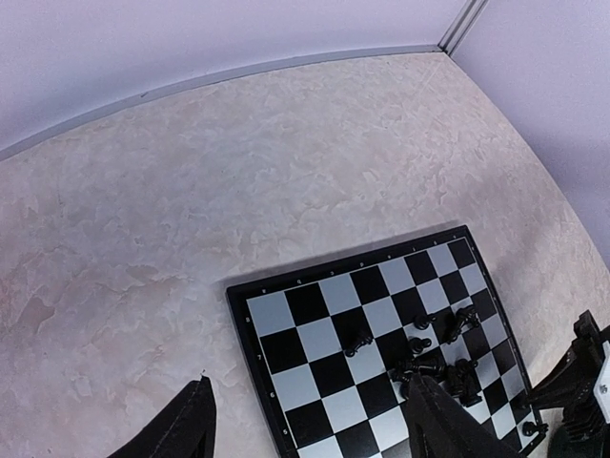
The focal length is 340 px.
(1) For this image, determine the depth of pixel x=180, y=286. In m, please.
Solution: ~0.275 meters
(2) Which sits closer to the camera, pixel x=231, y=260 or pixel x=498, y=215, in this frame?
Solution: Pixel x=231, y=260
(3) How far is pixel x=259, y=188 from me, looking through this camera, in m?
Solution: ~0.339 meters
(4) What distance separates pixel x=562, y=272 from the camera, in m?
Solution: ~0.414 meters
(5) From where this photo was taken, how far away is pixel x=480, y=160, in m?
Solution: ~0.464 meters
